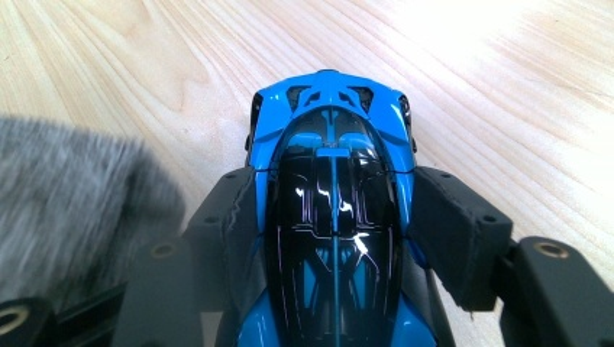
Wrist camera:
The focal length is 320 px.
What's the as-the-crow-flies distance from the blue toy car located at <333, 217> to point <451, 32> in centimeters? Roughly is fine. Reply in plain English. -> Approximately 17 cm.
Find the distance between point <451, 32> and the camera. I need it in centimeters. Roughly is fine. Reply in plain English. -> Estimated at 19 cm.
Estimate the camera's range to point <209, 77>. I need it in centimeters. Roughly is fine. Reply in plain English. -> Roughly 18 cm from the viewpoint.
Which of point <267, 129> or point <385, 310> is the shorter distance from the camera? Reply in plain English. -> Point <385, 310>.
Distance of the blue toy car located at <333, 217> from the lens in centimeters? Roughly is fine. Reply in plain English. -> Its depth is about 8 cm.
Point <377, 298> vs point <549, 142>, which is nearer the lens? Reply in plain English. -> point <377, 298>
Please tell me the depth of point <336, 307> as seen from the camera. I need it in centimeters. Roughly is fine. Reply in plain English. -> 7 cm.
